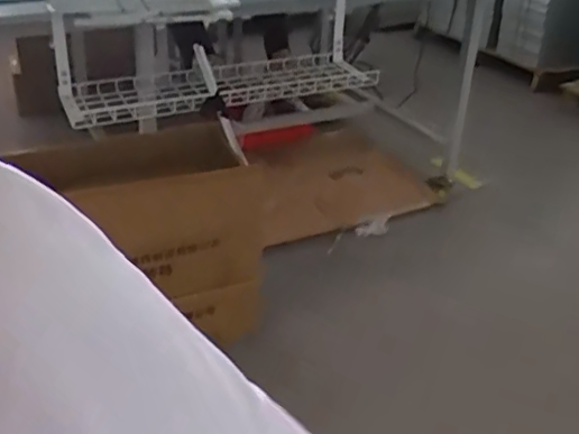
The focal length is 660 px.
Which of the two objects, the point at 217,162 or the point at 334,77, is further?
the point at 334,77

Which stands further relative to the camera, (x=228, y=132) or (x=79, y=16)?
(x=228, y=132)

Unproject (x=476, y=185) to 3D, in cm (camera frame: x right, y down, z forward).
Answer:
(69.6, -11.7, 249.5)

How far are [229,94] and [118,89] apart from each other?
0.837 ft

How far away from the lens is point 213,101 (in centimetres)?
146.9

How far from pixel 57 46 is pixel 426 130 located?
1.434 m

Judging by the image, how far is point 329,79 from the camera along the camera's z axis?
5.478ft

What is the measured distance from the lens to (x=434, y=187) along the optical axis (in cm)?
223.7

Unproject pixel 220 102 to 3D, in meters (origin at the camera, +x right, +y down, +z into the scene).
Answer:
(-0.153, -0.255, 1.470)

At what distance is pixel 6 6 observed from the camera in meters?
1.483

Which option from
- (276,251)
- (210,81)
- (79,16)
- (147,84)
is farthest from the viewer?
(276,251)

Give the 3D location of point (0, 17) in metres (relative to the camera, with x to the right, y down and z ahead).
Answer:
(-0.664, -0.459, 1.502)

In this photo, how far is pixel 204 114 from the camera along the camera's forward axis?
1.482 meters

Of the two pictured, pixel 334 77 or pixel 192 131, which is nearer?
pixel 192 131

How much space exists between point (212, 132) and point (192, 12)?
0.875 ft

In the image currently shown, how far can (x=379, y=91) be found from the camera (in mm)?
2762

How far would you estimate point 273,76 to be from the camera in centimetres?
170.1

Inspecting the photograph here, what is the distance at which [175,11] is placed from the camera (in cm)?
132.7

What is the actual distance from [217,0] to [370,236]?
3.105ft

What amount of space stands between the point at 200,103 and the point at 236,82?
15.2cm

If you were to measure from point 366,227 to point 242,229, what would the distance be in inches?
19.38

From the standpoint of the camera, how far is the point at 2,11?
149.6 cm

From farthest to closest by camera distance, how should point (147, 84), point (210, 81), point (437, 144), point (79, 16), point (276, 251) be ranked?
point (437, 144), point (276, 251), point (147, 84), point (210, 81), point (79, 16)
